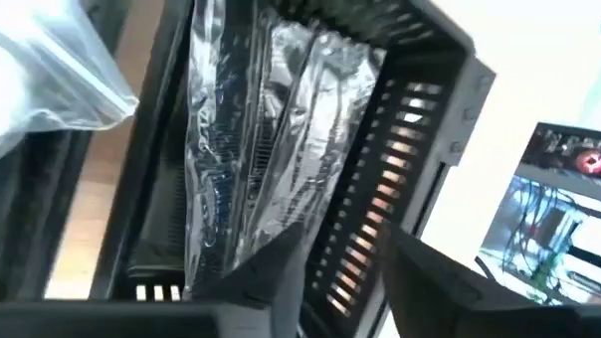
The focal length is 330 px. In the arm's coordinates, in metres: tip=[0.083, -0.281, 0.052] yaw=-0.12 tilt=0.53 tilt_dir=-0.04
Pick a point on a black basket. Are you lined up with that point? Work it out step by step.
Black basket: at (429, 93)
Spot straight below the gripper: (283, 192)
Error right in the picture ≈ 0.061 m
Error up in the picture ≈ 0.044 m
Picture right, in the arm's axes = (cos(yaw), sin(yaw)) = (cos(-0.12), sin(-0.12)) = (0.993, -0.120)
Picture up, in the arm's axes = (-sin(yaw), cos(yaw)) = (0.120, 0.993)
Move = error right * picture right + error up * picture up = 0.061 * (0.993, -0.120) + 0.044 * (0.120, 0.993) = (0.066, 0.036) m
New position = tip + move = (0.083, -0.281) + (0.066, 0.036) = (0.149, -0.245) m
Distance to move = sqrt(0.066^2 + 0.036^2) = 0.075 m
Lined up (within 0.02 m)? 0.075 >= 0.02, so no
